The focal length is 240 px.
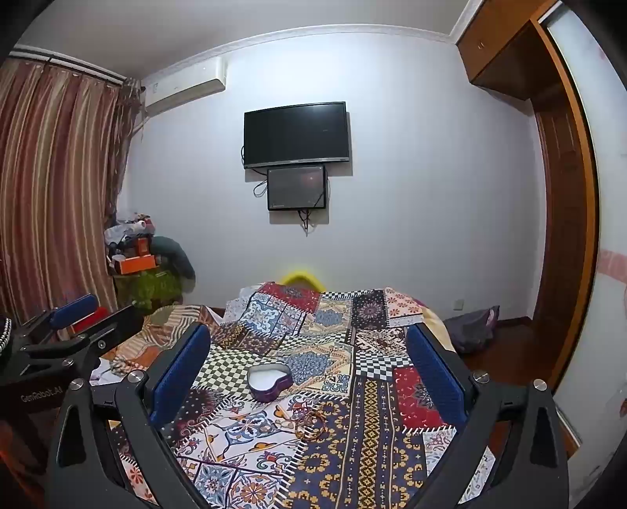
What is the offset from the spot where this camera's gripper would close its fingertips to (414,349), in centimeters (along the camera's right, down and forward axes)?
(5.3, 0.8, -2.3)

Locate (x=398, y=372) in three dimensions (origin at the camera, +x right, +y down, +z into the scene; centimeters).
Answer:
(21.0, 25.7, 47.4)

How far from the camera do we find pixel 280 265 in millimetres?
1756

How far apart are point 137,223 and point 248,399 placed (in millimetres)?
1774

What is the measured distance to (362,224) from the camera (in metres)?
1.606

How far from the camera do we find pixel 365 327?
0.841m

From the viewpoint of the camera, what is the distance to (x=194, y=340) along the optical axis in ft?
0.311

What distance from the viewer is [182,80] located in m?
1.455

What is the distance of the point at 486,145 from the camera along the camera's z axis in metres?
1.314

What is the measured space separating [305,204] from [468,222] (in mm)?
1194

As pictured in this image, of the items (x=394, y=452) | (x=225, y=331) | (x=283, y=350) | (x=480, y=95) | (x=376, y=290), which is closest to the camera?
(x=394, y=452)

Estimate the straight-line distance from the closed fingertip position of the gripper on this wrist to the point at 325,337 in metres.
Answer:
0.595

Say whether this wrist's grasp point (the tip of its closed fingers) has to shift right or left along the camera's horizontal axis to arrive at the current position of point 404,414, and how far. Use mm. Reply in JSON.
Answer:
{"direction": "right", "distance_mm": 171}

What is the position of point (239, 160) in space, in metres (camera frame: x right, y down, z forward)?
(-0.492, -0.733, 1.654)

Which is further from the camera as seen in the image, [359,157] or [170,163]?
[170,163]

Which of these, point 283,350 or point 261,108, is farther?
point 261,108

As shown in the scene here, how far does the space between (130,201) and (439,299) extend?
2.878m

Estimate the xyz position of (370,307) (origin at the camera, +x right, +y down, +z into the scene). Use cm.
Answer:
(26.1, 19.7, 93.5)

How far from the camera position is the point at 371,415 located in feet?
1.098

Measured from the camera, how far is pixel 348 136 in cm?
149.4

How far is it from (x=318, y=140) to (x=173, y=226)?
1373mm

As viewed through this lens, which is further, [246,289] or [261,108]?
[261,108]

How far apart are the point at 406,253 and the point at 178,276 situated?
179.0 centimetres

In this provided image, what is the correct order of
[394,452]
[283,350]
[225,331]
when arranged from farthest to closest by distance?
[225,331] > [283,350] > [394,452]

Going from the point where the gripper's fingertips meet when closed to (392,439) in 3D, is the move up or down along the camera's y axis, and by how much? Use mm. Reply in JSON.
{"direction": "down", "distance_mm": 237}

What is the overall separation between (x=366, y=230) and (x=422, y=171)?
0.586 meters

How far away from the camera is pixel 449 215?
1.484m
